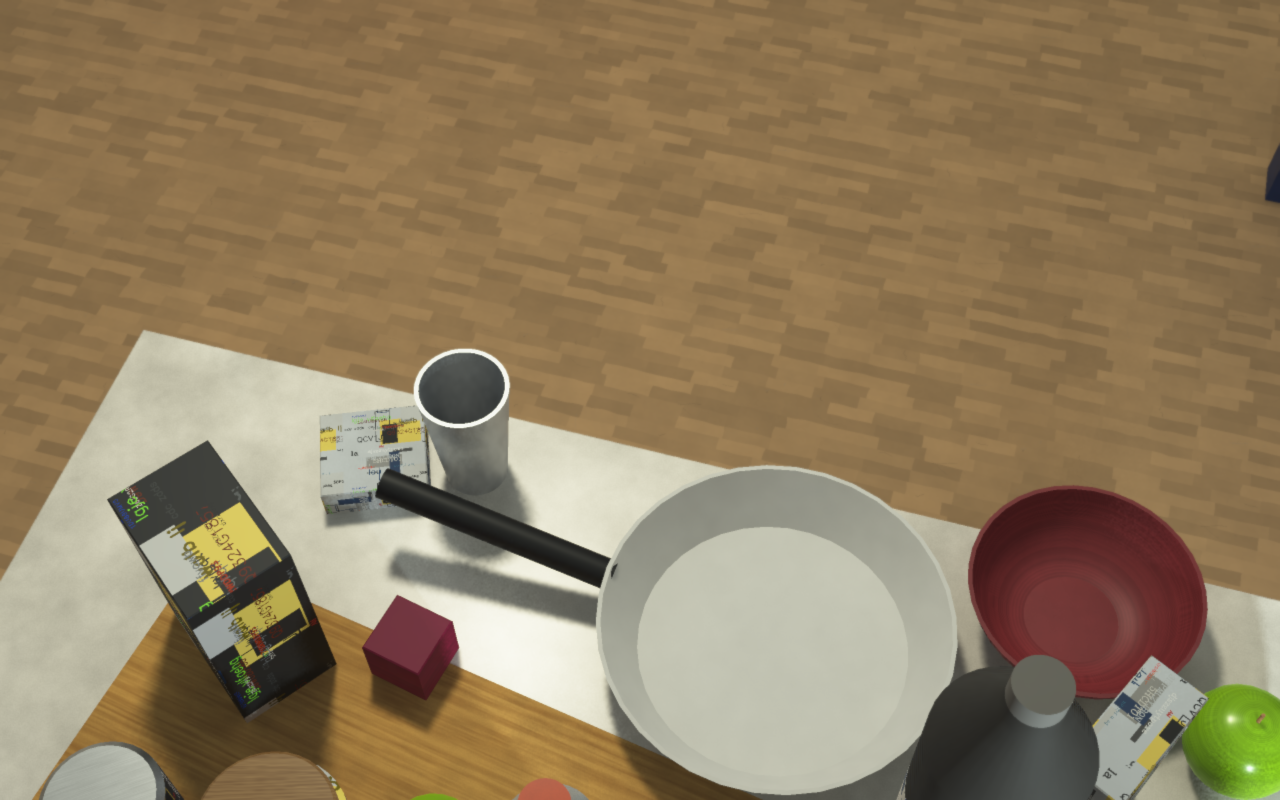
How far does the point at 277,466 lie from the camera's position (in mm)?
1161

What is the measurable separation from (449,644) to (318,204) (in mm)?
1505

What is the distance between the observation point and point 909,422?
2.200 metres

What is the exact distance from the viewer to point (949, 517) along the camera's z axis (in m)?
2.115

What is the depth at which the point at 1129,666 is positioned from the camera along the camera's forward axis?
1052 mm

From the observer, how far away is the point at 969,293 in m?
2.325

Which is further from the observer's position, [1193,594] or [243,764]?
[1193,594]

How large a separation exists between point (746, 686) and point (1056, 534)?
247mm

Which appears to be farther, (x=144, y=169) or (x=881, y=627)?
(x=144, y=169)

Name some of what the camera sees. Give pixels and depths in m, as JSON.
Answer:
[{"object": "box", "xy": [226, 578], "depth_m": 0.929}]

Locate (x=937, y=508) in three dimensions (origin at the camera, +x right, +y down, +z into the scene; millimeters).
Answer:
(405, 148, 2123)

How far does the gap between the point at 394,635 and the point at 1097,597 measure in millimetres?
486

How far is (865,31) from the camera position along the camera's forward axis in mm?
2633

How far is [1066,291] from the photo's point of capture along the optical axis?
232.5cm

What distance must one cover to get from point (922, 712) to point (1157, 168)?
1.678 metres

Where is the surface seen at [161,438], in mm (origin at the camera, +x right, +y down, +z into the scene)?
(-361, 29, 1175)

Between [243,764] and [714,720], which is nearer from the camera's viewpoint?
[243,764]

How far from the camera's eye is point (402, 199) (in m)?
2.438
